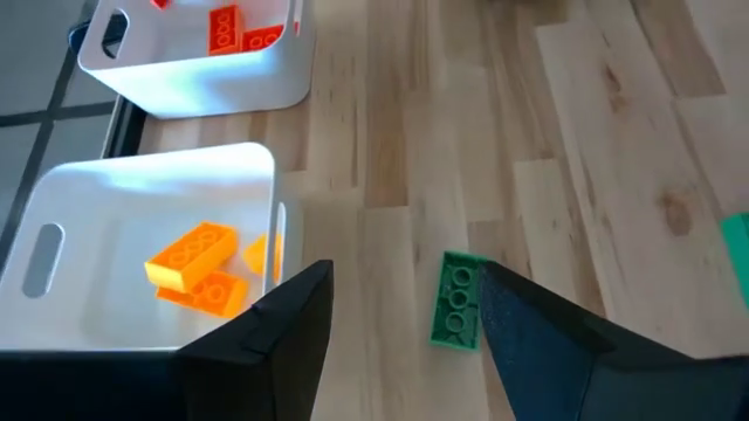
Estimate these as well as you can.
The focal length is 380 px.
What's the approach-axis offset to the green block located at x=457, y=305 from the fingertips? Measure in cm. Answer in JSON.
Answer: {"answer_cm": 12.9}
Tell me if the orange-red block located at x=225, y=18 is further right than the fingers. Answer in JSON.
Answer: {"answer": false}
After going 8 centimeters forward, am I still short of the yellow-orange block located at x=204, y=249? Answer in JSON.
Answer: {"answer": true}
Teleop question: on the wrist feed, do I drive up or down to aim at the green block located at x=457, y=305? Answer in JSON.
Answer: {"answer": "down"}
